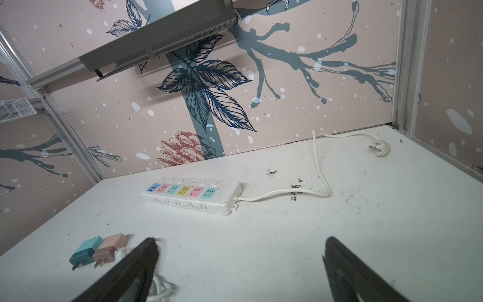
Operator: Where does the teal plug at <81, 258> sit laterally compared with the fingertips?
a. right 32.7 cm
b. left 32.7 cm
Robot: b
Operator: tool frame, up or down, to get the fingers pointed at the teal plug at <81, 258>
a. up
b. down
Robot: b
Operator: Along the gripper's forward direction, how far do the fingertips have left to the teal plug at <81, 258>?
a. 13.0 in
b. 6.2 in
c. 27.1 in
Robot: b
